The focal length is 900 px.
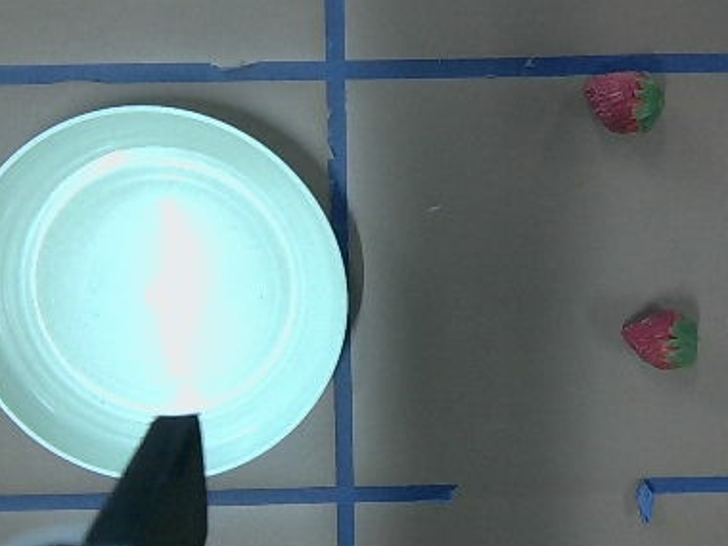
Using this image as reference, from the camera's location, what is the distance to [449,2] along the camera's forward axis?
17.52 inches

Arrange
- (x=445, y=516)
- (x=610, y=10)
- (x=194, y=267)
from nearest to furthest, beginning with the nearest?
(x=610, y=10)
(x=194, y=267)
(x=445, y=516)

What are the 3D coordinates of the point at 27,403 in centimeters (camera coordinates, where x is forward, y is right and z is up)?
(48.9, -17.8, -6.9)

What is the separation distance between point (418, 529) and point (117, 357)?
0.637 ft

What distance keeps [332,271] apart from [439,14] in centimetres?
14.2

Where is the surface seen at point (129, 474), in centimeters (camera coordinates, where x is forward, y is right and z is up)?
(12.6, -3.2, -2.7)

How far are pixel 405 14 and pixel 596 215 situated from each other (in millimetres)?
146

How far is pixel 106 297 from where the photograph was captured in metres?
0.483

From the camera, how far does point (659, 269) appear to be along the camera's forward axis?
477mm

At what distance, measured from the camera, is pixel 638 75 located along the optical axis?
43.0 cm

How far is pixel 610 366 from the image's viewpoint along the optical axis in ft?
1.615

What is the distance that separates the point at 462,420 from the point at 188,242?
0.179 m

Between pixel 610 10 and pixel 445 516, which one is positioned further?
pixel 445 516

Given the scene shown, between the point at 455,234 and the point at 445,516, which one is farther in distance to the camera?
the point at 445,516

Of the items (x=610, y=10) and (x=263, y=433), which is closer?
(x=610, y=10)

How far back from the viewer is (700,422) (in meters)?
0.500

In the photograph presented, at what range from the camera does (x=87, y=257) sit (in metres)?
0.478

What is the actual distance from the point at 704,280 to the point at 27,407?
0.368 meters

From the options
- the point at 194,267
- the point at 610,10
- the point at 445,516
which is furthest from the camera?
the point at 445,516

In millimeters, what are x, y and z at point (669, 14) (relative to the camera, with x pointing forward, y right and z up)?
(443, 155, 132)

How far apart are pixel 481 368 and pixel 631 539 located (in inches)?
5.38

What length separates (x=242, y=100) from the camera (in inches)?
18.12

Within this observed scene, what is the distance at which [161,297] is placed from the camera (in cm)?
48.3
